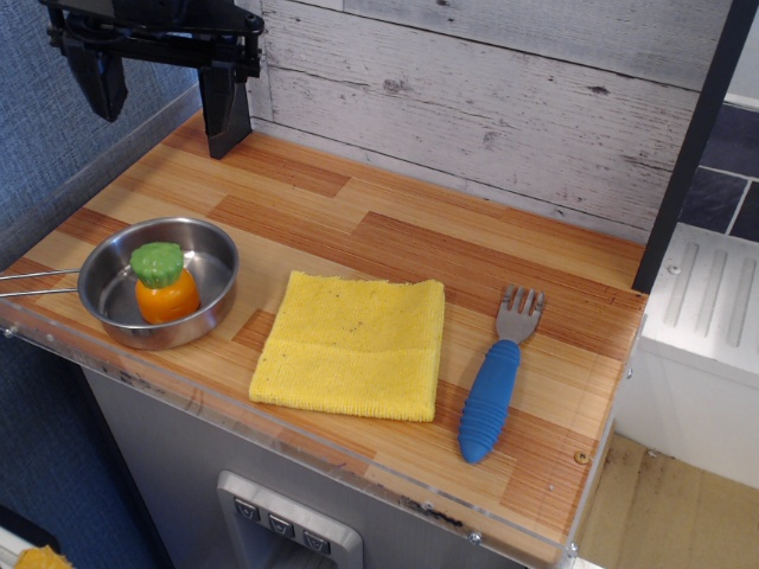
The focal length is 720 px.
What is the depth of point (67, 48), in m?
0.337
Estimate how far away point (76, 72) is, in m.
0.348
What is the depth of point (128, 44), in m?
0.344
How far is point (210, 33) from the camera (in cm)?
33.0
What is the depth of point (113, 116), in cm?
37.7
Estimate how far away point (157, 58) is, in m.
0.349
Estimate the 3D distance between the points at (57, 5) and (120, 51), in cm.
3.3
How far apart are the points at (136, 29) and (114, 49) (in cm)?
2.8
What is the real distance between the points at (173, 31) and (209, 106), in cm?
4.2
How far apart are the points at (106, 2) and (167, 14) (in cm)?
3.3
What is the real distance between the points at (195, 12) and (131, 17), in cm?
2.9
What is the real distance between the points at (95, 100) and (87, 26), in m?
0.039
